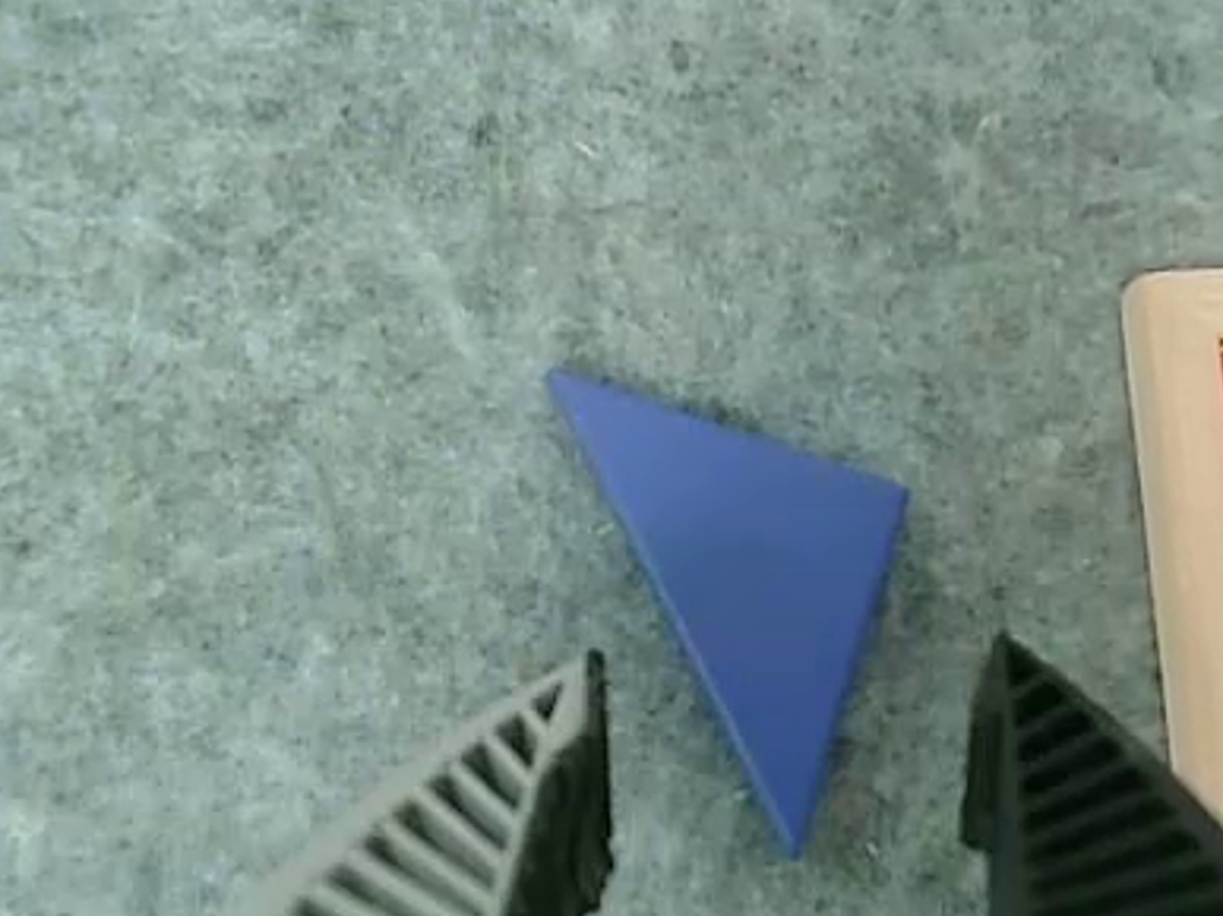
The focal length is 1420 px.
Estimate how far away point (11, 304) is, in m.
0.18
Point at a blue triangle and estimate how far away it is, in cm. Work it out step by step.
Position in the image: (747, 566)
Edge pixels: (669, 614), (905, 492)
Apparent span = √((905 − 669)² + (614 − 492)²) = 266 px
Real span ≈ 3.3 cm
Distance = focal length × real span ÷ apparent span = 1420 × 3.3 ÷ 266 = 17.6 cm
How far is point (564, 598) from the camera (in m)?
0.18
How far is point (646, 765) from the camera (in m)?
0.18
